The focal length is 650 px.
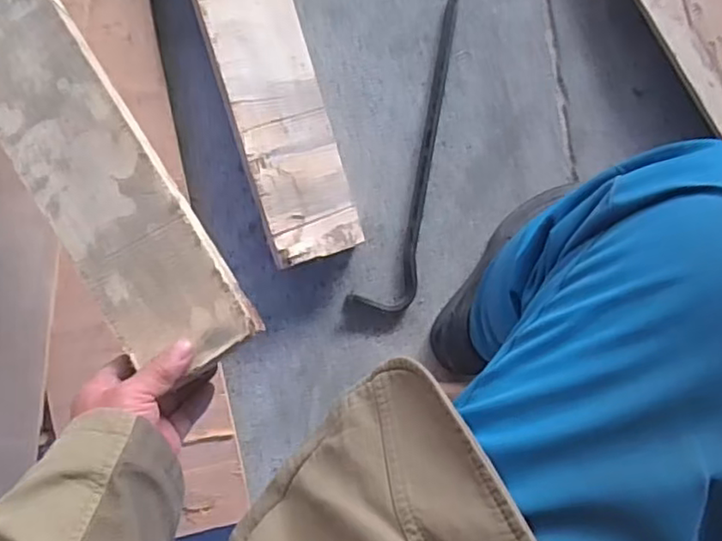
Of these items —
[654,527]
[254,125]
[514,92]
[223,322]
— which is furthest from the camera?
[514,92]

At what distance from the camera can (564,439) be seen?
0.283m

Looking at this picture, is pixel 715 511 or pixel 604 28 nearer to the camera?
pixel 715 511

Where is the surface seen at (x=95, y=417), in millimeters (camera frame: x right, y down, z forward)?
(-180, 100, 444)

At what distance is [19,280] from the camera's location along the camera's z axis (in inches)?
26.93

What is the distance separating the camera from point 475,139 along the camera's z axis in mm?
772

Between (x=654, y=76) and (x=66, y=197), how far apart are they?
66.6 centimetres

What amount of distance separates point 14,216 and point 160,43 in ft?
0.801

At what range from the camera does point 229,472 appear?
0.718m

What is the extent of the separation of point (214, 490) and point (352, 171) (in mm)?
390

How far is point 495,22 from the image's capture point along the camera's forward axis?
0.771 m

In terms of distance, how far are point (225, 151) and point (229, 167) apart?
1.8cm

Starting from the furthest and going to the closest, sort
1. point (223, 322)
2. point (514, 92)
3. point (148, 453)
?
1. point (514, 92)
2. point (223, 322)
3. point (148, 453)

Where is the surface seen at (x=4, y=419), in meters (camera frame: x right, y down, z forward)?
(-0.363, 0.152, 0.671)

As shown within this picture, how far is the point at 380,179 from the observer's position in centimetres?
76.2

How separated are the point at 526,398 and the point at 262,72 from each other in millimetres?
517

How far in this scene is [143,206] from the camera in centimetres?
52.1

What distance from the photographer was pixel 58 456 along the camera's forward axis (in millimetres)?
423

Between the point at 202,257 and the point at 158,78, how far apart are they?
0.995ft

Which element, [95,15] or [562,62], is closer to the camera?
[95,15]

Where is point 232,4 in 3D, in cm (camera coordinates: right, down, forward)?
(-13.6, -28.1, 69.0)

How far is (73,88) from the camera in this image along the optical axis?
0.537 m

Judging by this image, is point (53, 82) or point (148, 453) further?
point (53, 82)
